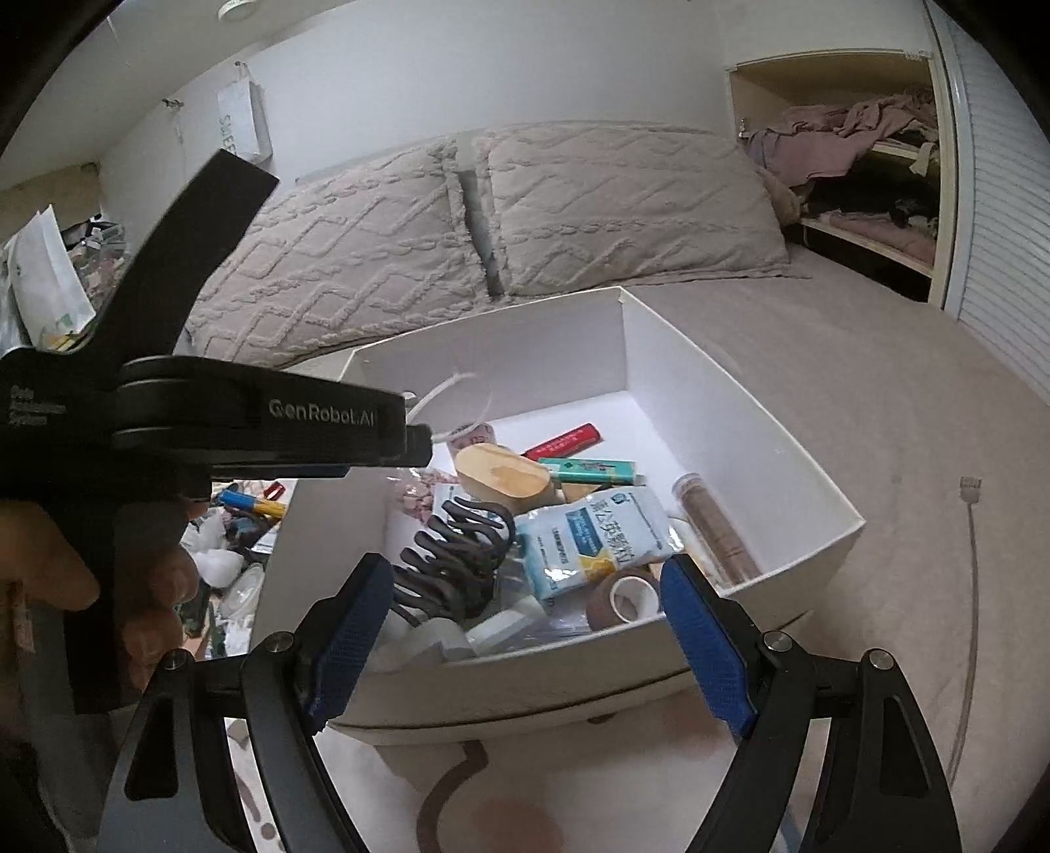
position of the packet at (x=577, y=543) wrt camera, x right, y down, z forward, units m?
(0.030, 0.057, 0.246)
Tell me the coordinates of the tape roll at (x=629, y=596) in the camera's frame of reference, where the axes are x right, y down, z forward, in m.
(0.056, 0.081, 0.212)
